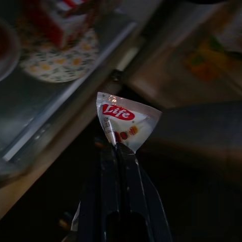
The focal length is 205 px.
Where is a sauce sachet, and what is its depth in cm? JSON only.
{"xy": [125, 123], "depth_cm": 12.3}
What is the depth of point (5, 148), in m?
0.414
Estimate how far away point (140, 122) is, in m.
0.129
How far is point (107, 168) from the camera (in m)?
0.084
